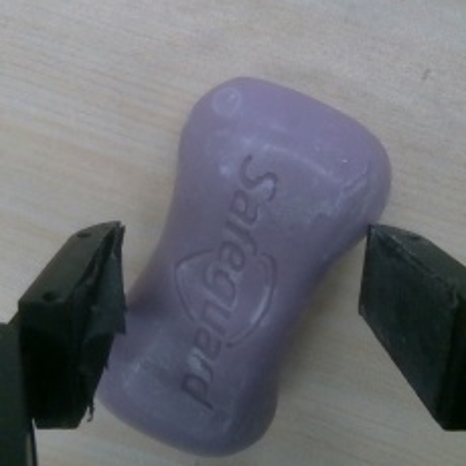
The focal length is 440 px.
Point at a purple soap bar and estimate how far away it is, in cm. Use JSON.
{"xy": [284, 175], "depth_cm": 10.6}
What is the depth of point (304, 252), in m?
0.109
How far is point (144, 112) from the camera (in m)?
0.132
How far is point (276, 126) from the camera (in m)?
0.106
